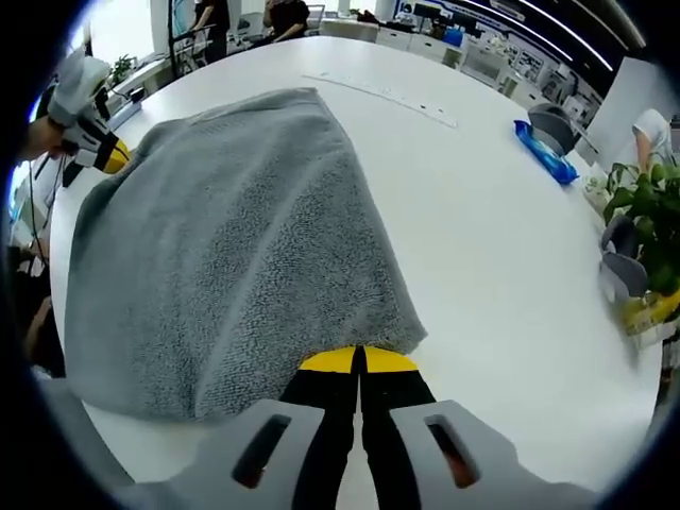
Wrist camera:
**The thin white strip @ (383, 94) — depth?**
~29.6 centimeters

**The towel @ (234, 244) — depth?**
~13.3 centimeters

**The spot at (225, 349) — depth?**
~10.0 centimeters

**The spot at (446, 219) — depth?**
~17.5 centimeters

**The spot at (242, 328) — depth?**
~10.6 centimeters

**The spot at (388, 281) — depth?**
~12.8 centimeters

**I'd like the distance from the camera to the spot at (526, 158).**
~27.9 centimeters

